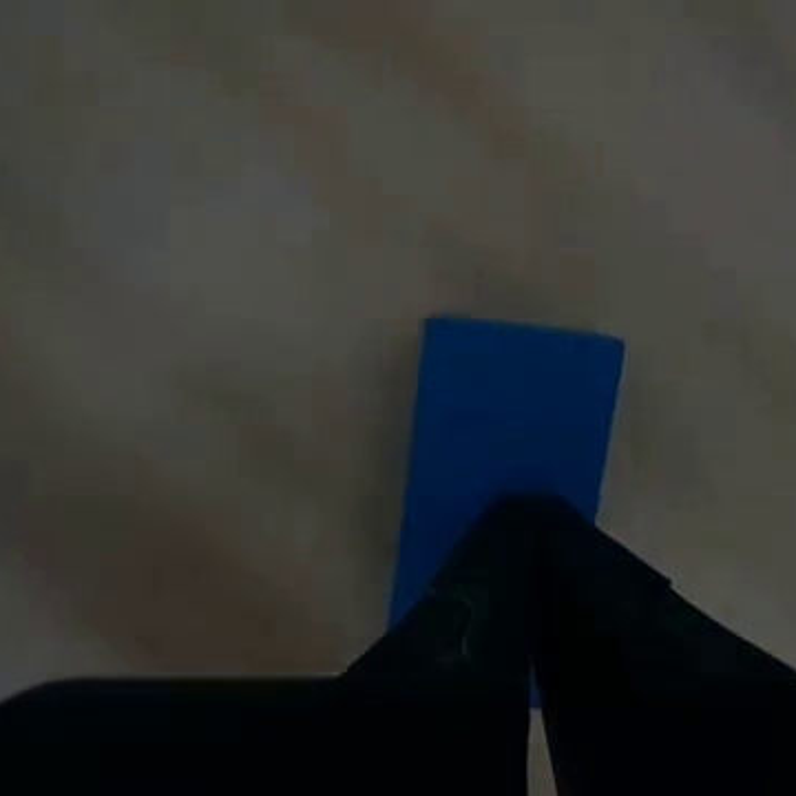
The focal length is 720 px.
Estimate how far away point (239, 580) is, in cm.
10.8
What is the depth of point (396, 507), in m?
0.10
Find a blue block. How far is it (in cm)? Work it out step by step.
Position in the image: (520, 383)
Opposite edges: (409, 469), (598, 492)
Span in the image = √((598 - 409)² + (492 - 469)²) = 190 px
Physical span ≈ 2.6 cm
Distance = focal length × physical span / span in the image = 720 × 2.6 / 190 = 9.9 cm
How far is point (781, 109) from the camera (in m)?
0.09
